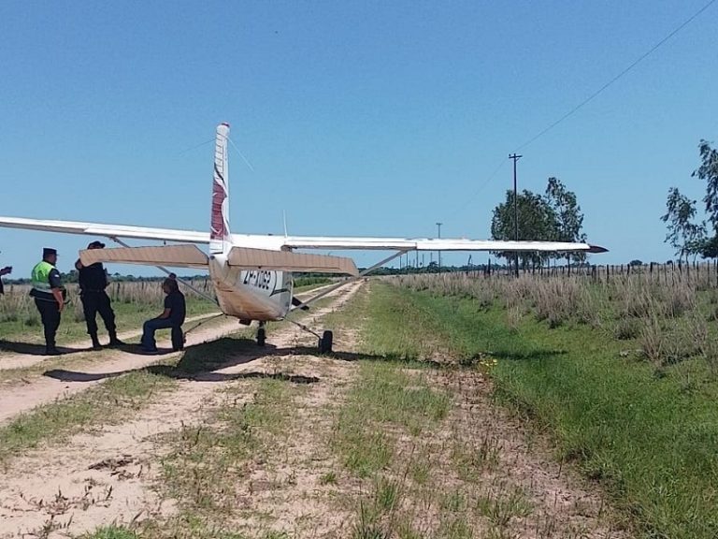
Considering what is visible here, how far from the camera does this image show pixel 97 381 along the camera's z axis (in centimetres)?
1073

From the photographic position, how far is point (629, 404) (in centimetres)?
1003

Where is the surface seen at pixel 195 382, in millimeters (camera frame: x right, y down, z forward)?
(-2444, 1688, 10883)

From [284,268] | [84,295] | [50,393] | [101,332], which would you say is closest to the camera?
[50,393]

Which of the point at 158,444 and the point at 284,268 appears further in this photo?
the point at 284,268

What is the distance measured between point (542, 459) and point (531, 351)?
336 inches

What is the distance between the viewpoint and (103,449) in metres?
6.62

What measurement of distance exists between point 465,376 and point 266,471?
781 centimetres

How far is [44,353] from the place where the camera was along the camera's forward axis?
14.2 m

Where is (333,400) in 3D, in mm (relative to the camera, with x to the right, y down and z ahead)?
(-353, 1804, 9977)

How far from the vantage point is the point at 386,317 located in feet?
91.5

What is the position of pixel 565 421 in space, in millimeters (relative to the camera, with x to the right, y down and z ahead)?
(2671, 1969, 9414)

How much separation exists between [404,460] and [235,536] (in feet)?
8.94

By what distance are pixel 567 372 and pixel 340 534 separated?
8.92 metres

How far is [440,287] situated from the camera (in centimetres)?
5375

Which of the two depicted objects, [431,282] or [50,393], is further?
[431,282]

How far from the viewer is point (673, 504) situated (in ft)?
20.3

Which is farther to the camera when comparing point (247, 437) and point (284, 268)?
point (284, 268)

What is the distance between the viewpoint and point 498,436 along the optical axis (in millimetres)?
8805

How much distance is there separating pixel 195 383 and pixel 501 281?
2868cm

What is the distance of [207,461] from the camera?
6.25 m

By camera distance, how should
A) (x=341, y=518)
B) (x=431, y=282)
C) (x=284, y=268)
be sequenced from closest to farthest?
(x=341, y=518) → (x=284, y=268) → (x=431, y=282)

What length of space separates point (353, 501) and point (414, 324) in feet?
63.4
